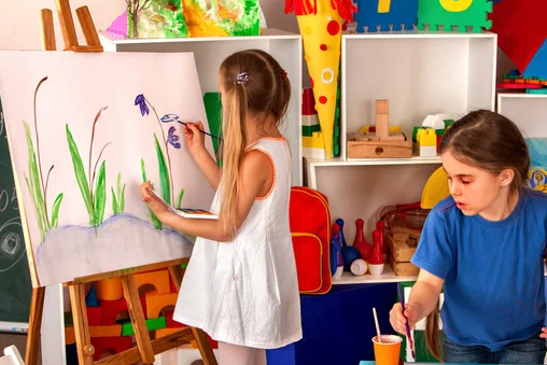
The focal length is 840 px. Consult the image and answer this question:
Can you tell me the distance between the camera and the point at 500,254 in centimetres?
195

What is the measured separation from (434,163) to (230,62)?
924 millimetres

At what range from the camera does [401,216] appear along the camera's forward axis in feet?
10.1

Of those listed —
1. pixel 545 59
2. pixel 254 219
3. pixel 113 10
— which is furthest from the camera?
pixel 113 10

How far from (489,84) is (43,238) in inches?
61.9

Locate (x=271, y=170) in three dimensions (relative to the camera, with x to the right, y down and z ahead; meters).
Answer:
(0.00, -0.03, 2.30)

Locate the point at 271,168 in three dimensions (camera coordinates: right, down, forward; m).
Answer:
(0.00, -0.04, 2.30)

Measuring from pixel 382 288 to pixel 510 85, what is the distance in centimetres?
85

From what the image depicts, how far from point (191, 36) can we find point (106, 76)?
431mm

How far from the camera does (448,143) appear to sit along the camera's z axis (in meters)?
1.92

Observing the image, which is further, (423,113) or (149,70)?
(423,113)

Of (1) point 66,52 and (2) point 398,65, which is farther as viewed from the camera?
(2) point 398,65

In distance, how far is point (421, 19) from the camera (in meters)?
2.94

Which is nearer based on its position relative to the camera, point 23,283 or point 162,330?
point 162,330

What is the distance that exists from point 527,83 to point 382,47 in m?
0.53

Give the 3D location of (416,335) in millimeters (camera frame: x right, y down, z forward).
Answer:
(514, 551, 3018)

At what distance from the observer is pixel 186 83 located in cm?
258

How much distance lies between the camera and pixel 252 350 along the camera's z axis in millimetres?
2421

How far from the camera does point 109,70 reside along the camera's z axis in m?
2.44

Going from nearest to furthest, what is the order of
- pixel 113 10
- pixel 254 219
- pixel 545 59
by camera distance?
pixel 254 219 → pixel 545 59 → pixel 113 10

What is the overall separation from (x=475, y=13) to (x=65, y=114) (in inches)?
56.0

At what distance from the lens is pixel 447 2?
2.89 metres

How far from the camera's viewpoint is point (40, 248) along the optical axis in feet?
7.57
